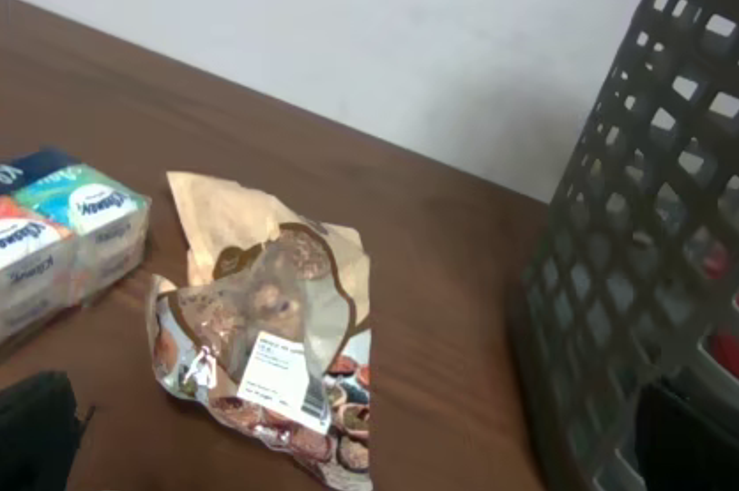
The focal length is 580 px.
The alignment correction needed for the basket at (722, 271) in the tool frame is 13.5 cm right and 4.2 cm down.
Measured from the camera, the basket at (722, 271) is 20.8 cm away.
